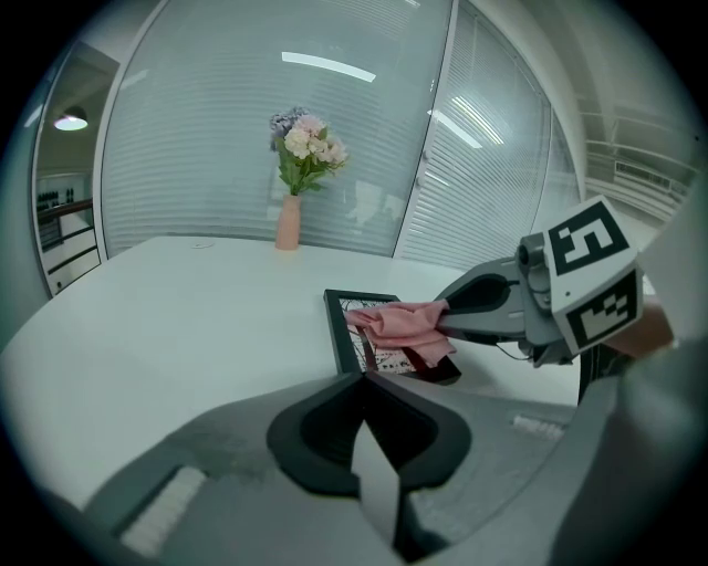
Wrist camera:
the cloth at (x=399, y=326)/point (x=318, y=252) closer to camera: the cloth at (x=399, y=326)
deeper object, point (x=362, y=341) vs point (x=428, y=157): point (x=428, y=157)
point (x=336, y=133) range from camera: 359 mm
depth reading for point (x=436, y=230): 593 mm
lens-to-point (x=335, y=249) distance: 520 mm
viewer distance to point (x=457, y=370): 136 mm
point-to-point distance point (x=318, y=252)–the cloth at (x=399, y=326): 319 mm
